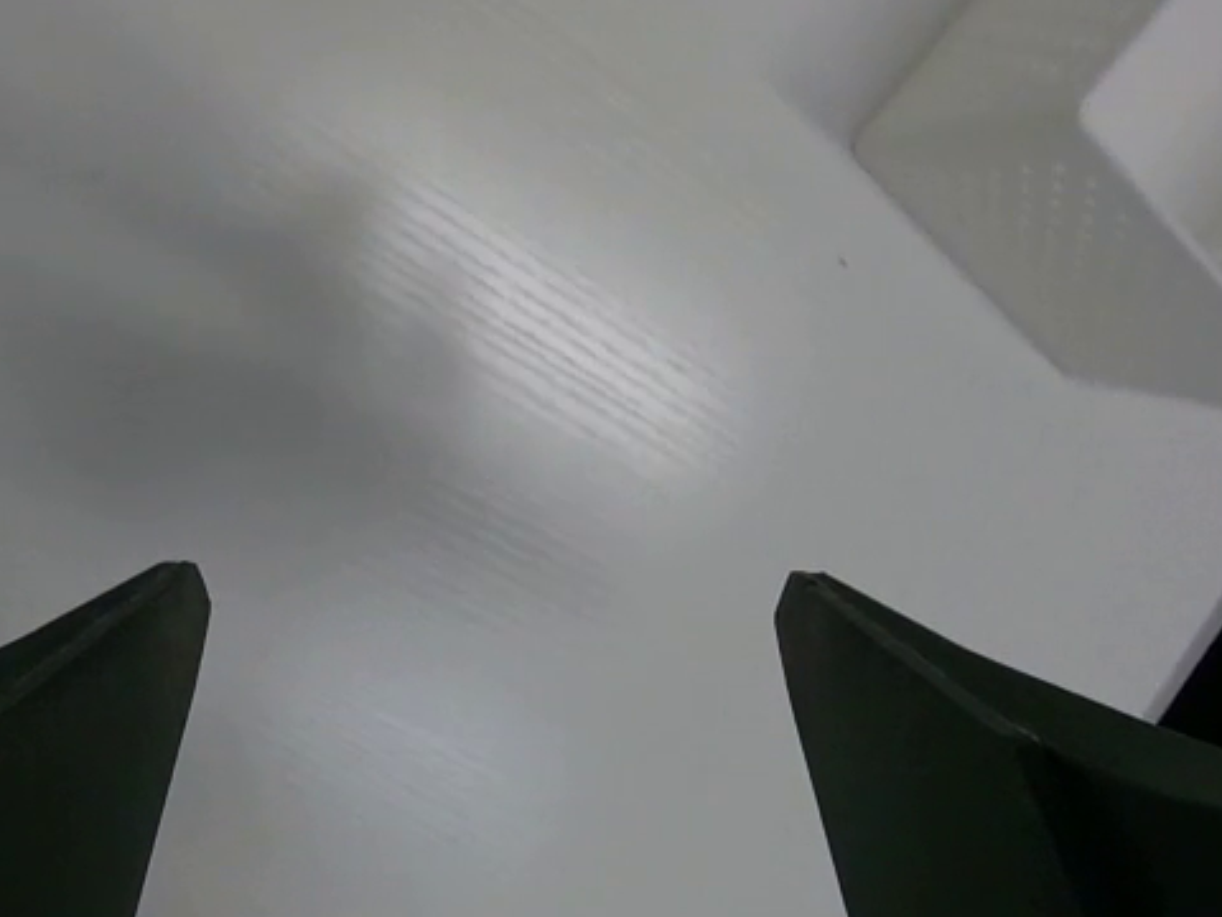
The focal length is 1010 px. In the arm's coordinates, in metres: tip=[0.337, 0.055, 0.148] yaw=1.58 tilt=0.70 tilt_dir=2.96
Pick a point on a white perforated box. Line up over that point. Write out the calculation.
White perforated box: at (1090, 143)
Where the gripper would land: (405, 433)
Gap right in the image: about 0.150 m
Gap up in the image: about 0.077 m
Image right, in the arm's axes = (cos(yaw), sin(yaw)) = (cos(1.58), sin(1.58)) = (-0.009, 1.000)
Image up, in the arm's axes = (-sin(yaw), cos(yaw)) = (-1.000, -0.009)
Move = gap right * image right + gap up * image up = 0.150 * (-0.009, 1.000) + 0.077 * (-1.000, -0.009) = (-0.078, 0.149) m
New position = tip + move = (0.337, 0.055) + (-0.078, 0.149) = (0.259, 0.204) m
Distance to move = sqrt((-0.078)^2 + 0.149^2) = 0.168 m
Already lined up (within 0.02 m)? 0.168 >= 0.02, so no
